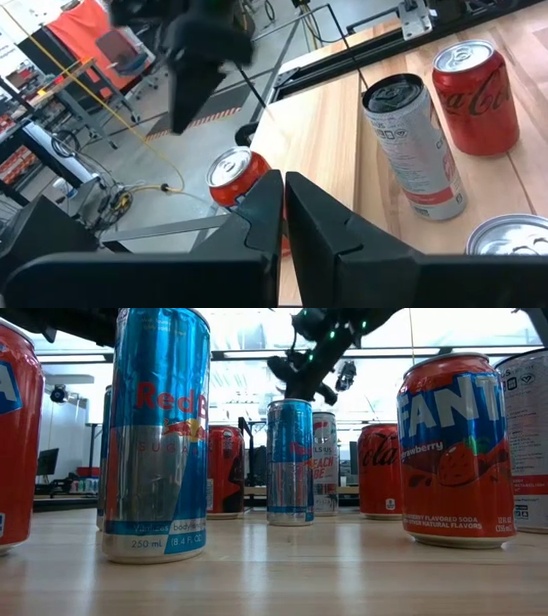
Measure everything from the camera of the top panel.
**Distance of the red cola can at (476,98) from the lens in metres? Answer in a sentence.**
I'd estimate 0.330 metres.

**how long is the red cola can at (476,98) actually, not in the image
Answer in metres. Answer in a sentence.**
I'd guess 0.130 metres.

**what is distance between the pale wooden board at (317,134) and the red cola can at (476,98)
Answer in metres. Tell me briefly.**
Close to 0.225 metres.

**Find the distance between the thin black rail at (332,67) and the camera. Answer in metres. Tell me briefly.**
Maybe 0.722 metres.

